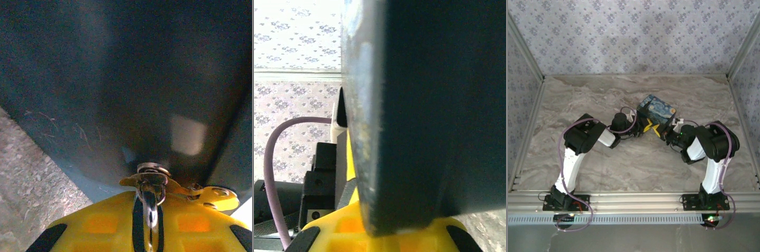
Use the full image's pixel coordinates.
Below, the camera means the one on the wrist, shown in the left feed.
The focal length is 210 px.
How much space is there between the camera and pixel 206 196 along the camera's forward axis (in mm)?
71

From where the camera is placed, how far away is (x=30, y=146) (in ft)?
0.244

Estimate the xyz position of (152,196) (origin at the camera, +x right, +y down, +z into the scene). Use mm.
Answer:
(9, 24, 69)

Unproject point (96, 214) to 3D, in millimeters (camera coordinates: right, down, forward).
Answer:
(-10, 30, 71)

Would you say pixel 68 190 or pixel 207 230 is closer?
pixel 207 230

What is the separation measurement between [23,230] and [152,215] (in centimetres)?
4.7

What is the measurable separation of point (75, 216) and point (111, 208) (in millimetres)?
12

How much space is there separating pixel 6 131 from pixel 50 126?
0.48 inches

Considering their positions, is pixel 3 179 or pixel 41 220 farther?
pixel 41 220

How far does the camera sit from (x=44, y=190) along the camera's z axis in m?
0.086

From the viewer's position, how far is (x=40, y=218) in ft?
0.280

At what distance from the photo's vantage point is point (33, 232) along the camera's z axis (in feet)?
0.270

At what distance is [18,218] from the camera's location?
0.074 metres

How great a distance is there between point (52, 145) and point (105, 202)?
2.9 centimetres

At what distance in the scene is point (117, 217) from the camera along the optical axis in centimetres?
6.9

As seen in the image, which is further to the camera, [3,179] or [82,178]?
[82,178]

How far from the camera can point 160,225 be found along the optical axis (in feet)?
0.203

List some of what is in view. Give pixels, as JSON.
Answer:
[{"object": "silver key", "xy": [151, 202]}, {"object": "yellow tag", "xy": [218, 198]}]
